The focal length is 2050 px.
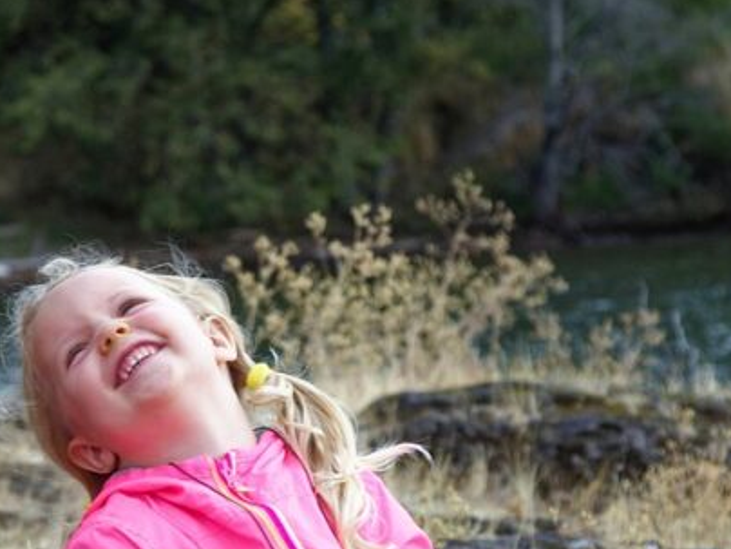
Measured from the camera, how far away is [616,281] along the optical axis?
24446mm

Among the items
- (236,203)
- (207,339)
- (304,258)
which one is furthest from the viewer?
(236,203)

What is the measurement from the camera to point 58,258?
3.31 metres

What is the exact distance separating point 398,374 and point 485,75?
24.0 m

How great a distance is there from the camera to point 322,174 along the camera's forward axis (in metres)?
31.0

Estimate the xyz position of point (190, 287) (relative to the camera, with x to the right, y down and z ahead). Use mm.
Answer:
(-269, 20, 3160)

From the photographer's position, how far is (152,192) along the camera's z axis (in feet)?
99.0

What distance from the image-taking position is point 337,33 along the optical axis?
105 ft

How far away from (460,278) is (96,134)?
18.5 metres

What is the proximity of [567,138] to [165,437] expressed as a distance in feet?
101

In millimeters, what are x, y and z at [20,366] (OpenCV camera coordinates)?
(-520, 139, 3092)

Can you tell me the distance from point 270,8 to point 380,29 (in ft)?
5.73

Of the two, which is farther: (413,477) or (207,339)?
(413,477)

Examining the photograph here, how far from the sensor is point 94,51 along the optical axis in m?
30.4

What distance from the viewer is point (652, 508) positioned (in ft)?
23.3

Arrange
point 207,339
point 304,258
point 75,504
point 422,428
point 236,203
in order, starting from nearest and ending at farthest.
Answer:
point 207,339
point 75,504
point 422,428
point 304,258
point 236,203

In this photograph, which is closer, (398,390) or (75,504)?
(75,504)

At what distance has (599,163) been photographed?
33245 millimetres

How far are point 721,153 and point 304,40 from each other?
6.96 metres

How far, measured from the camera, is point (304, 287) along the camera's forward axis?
8201 millimetres

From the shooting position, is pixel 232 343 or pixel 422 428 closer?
pixel 232 343

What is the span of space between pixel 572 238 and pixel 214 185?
5.53m

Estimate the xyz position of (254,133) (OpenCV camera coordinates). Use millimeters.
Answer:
(-1650, -2088, 30548)
